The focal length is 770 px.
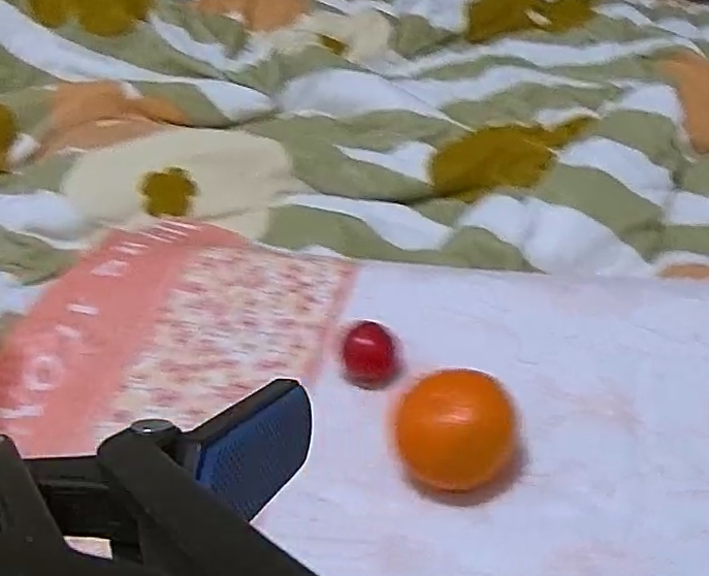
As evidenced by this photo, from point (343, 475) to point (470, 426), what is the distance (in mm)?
72

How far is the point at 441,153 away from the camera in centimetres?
88.2

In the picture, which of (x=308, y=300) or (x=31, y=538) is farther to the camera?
(x=308, y=300)

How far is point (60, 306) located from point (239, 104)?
2.039 ft

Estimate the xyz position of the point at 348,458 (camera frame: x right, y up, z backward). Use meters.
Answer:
(-0.005, -0.082, -0.370)

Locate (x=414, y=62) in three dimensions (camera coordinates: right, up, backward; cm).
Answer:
(8.2, 33.2, -111.2)

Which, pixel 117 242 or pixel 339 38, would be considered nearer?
pixel 117 242

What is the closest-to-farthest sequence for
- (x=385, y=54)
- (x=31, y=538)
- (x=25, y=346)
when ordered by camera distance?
1. (x=31, y=538)
2. (x=25, y=346)
3. (x=385, y=54)

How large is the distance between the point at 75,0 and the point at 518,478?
1.062m

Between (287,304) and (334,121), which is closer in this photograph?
(287,304)

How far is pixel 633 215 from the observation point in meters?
0.747

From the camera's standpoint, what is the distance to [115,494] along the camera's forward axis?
9.8 centimetres

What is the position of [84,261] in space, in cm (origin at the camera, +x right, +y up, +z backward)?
(-18.3, 1.4, -49.8)

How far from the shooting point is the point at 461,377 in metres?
0.346

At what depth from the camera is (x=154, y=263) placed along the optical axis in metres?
0.496

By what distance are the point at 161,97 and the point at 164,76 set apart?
0.194 ft

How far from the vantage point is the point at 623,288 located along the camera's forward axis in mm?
437

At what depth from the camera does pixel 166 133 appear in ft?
3.043

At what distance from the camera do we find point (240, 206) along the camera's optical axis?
859mm

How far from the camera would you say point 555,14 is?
47.47 inches

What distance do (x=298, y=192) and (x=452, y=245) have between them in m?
0.227

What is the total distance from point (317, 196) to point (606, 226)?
31.7 cm

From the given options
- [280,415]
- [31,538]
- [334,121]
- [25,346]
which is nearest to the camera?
[31,538]
